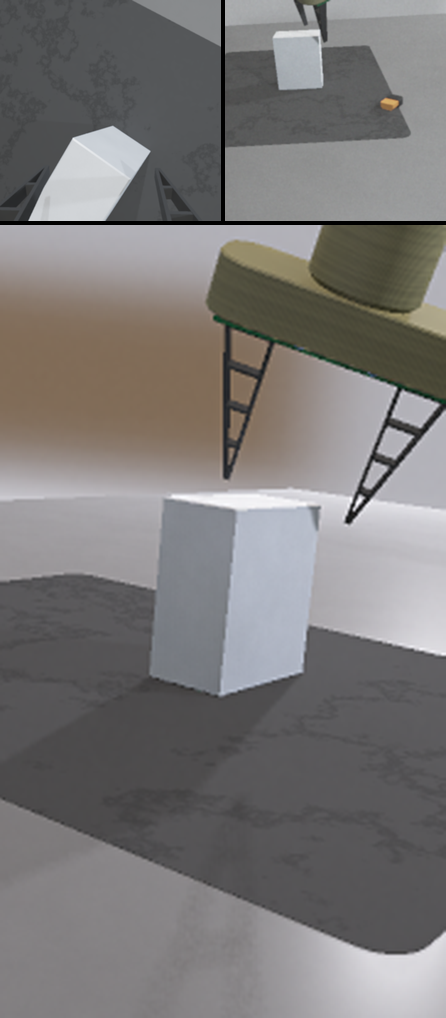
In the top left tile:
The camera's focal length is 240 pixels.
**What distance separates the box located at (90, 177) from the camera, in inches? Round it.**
About 6 in

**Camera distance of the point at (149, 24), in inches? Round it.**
About 8 in

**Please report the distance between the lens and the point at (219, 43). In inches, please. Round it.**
About 8 in

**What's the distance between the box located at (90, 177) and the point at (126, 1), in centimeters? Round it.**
About 16 cm

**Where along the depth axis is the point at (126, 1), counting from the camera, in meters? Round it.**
About 0.22 m

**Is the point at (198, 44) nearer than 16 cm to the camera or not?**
No

